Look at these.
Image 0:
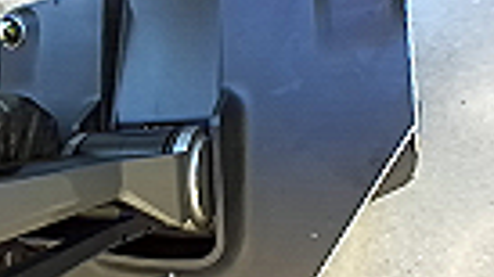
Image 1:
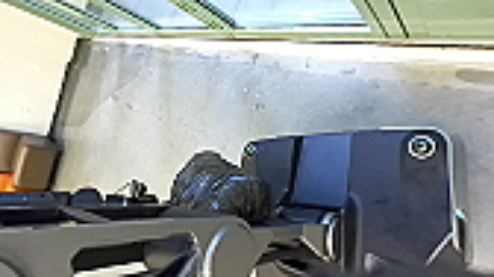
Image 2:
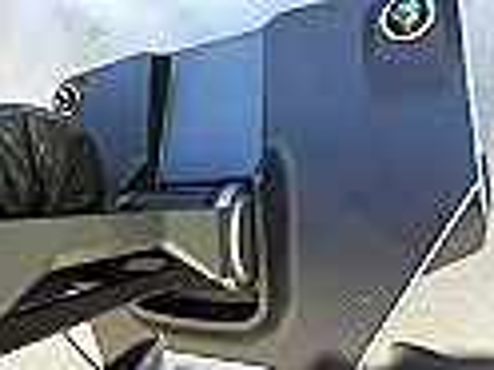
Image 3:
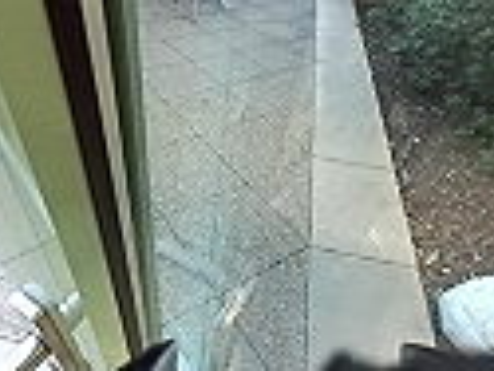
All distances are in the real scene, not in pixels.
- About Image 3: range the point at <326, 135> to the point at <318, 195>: 40.7 centimeters
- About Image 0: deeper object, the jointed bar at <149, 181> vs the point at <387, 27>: The point at <387, 27>
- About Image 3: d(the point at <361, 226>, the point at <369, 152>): 50.3 centimeters
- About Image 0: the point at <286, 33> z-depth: 42.3 centimeters
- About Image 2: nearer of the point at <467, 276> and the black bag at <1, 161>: The black bag at <1, 161>
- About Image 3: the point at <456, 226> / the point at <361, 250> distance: 55.9 centimeters
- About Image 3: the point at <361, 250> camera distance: 134.0 centimeters
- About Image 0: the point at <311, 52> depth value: 41.4 centimeters
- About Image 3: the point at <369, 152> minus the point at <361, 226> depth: 34.9 centimeters
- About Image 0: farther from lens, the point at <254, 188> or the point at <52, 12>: The point at <52, 12>
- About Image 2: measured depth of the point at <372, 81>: 39.4 centimeters
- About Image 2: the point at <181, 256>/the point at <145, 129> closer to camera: The point at <181, 256>
